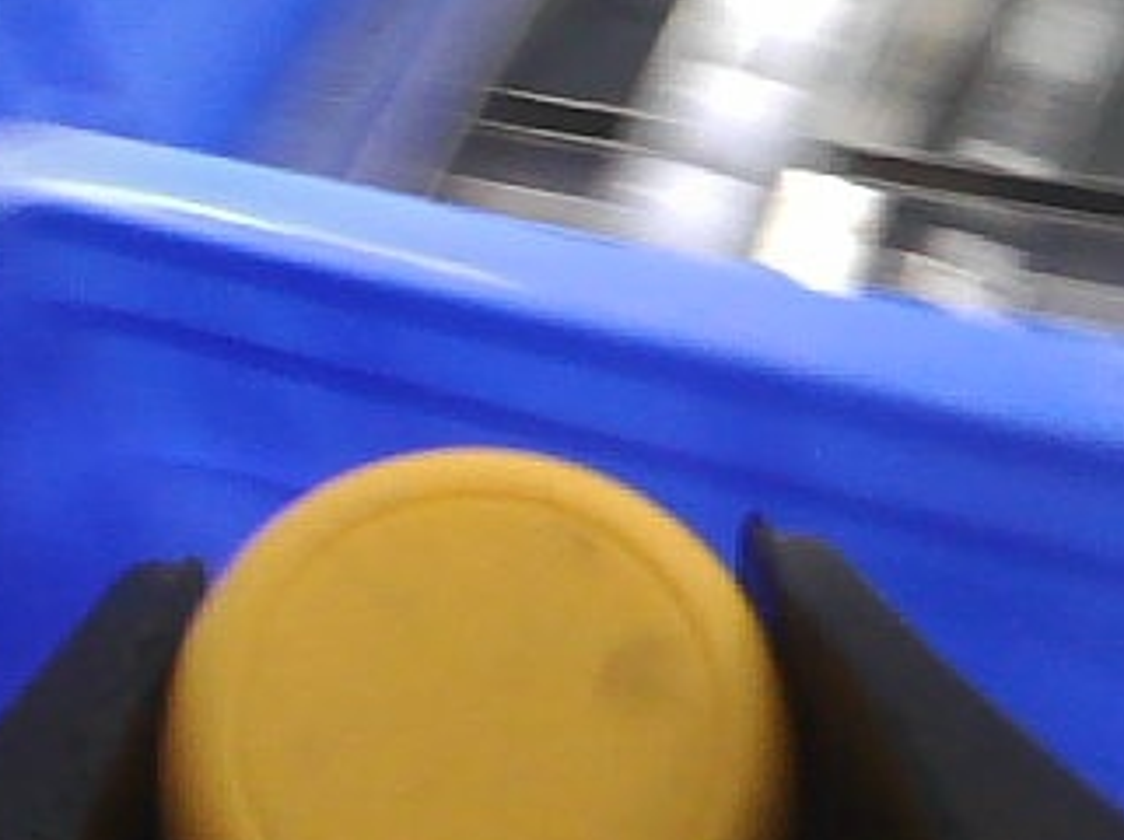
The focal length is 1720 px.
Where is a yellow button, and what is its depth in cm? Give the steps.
Location: (477, 789)
Edges: (166, 770), (786, 770)
Size in pixels = 786 - 166 = 620 px
Real size ~ 3.5 cm
Distance from the camera = focal length * real size / size in pixels = 1720 * 3.5 / 620 = 9.7 cm
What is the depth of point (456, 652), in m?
0.104
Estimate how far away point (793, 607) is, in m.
0.101
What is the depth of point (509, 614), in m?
0.106
